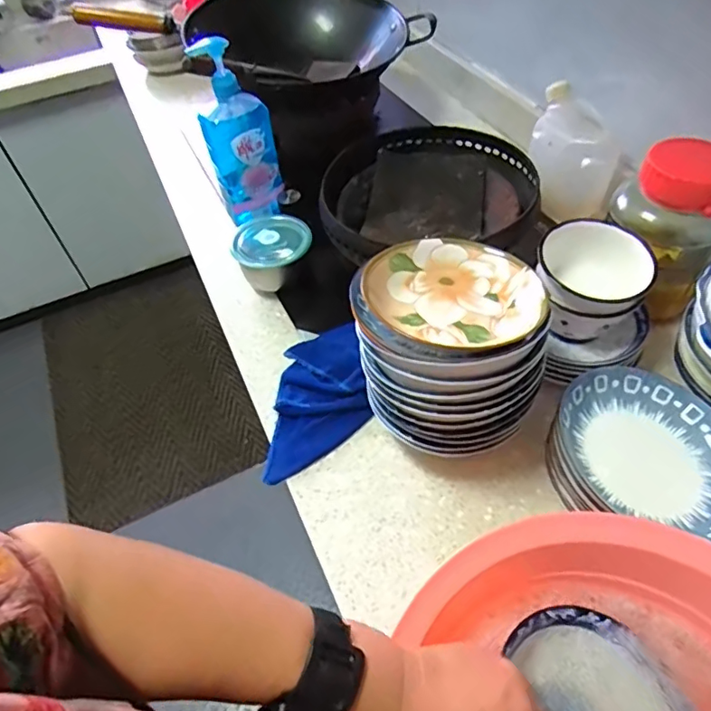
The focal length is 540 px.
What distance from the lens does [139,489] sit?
4.859 ft

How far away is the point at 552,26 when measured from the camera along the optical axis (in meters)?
1.01

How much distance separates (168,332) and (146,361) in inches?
4.52

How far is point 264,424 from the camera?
26.15 inches

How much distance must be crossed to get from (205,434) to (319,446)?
3.238ft

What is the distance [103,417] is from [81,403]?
8.3 centimetres

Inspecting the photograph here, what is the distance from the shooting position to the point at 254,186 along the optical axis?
83.6 cm

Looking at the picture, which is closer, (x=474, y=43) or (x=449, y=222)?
(x=449, y=222)

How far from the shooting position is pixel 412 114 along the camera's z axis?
1.13 metres

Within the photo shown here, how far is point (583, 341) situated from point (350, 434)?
0.975 feet

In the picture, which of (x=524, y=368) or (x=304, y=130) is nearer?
(x=524, y=368)

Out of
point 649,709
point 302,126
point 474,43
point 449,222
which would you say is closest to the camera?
point 649,709

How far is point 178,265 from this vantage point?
183.8 cm

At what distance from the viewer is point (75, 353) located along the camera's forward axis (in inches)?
68.14

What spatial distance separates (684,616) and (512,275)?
1.092 feet

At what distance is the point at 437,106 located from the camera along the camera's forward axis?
3.703ft

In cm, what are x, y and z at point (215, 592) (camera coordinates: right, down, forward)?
(-7.5, 12.8, 29.1)

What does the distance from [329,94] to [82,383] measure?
3.832 feet

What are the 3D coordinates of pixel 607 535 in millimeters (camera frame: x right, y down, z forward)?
(196, 141, 419)

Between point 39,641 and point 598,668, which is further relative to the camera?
point 598,668

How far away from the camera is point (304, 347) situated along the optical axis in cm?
69.2

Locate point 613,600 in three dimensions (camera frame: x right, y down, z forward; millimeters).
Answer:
(221, 210, 461)

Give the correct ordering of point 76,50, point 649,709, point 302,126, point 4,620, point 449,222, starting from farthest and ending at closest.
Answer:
point 76,50 → point 302,126 → point 449,222 → point 649,709 → point 4,620
